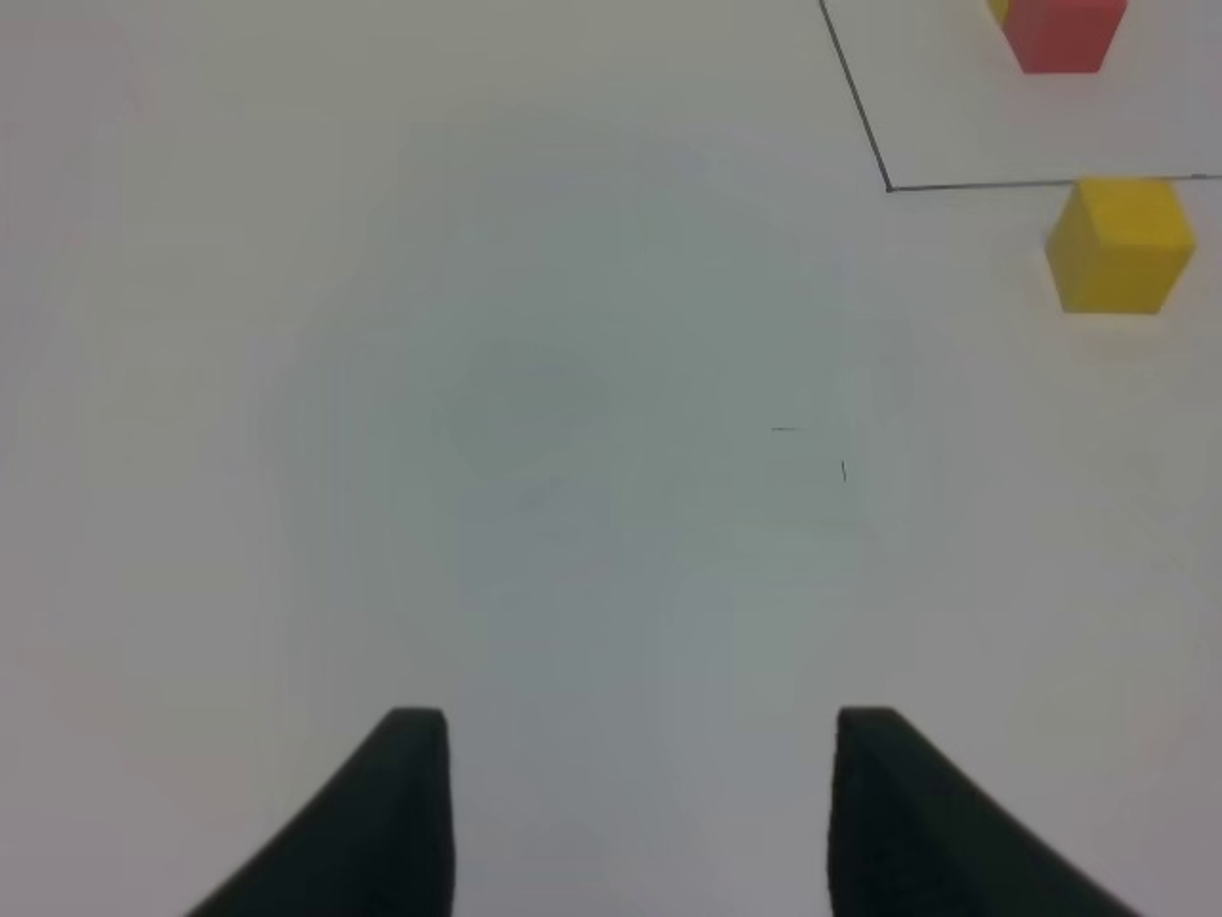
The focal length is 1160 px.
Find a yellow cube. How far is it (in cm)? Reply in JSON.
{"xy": [1119, 241], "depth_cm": 38.6}
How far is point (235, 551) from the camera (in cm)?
33.3
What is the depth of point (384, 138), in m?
0.47
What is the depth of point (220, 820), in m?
0.28
